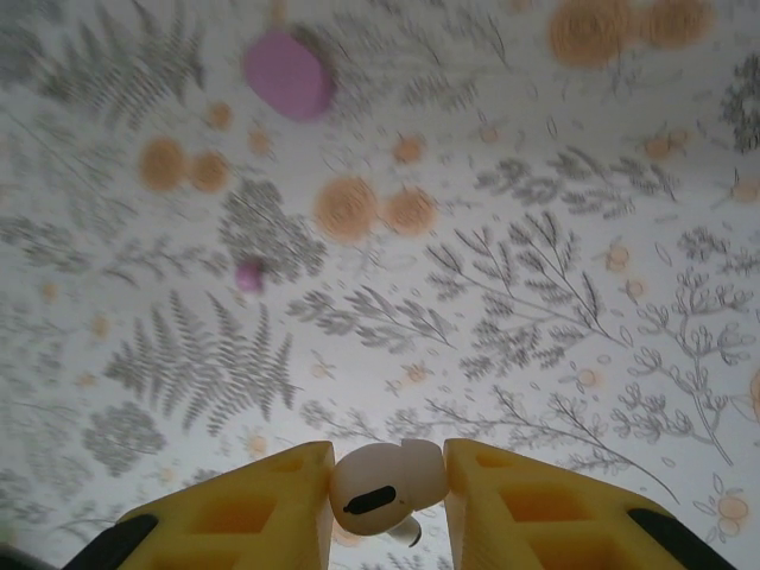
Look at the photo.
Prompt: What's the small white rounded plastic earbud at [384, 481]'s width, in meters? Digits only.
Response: 0.015

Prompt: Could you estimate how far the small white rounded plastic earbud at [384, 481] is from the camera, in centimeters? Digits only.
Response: 8.3

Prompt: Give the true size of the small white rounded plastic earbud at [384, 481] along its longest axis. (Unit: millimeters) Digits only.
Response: 22

